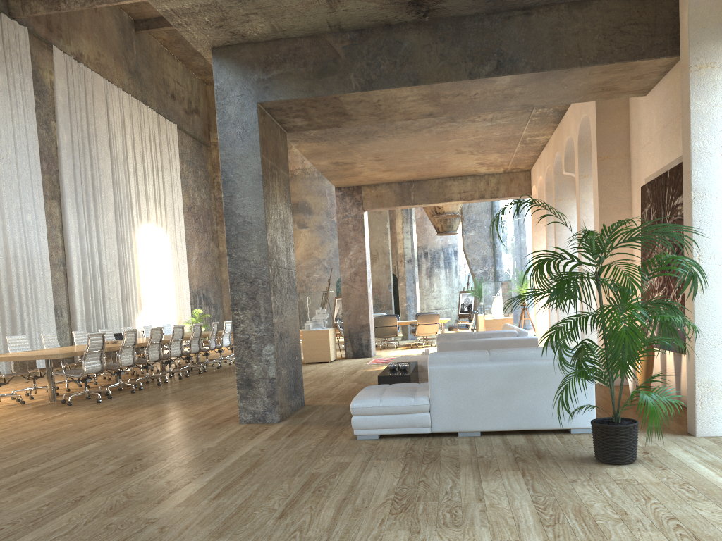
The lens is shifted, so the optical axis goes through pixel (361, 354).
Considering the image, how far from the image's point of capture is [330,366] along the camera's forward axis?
12.5m

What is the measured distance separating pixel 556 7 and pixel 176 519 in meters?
5.53

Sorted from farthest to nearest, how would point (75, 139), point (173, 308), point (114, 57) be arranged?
1. point (173, 308)
2. point (114, 57)
3. point (75, 139)

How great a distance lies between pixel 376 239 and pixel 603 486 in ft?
58.1

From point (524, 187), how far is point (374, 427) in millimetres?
9595

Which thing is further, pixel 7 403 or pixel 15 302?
pixel 15 302

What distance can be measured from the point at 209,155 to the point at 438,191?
1751 centimetres

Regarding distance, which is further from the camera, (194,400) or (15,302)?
(15,302)

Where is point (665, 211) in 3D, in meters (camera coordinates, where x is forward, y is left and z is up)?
(6.13, -3.02, 1.41)

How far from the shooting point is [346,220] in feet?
45.6

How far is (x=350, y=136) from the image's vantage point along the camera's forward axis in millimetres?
9778

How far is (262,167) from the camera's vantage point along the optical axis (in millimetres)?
6300

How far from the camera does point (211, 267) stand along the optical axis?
27.5 meters

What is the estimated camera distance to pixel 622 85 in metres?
6.36

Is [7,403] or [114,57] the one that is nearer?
[7,403]

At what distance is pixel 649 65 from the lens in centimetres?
583

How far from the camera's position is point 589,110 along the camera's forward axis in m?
7.75

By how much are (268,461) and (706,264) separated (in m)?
3.65

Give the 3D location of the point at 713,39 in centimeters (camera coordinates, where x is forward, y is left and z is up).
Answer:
(455, -258, 231)

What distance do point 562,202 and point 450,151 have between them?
7.21 ft

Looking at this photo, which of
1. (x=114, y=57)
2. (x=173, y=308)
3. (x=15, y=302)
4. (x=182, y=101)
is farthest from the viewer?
(x=182, y=101)

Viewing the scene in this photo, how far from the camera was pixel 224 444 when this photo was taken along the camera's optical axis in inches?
218

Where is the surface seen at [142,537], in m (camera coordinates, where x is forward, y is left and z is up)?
(3.30, 1.16, -0.97)
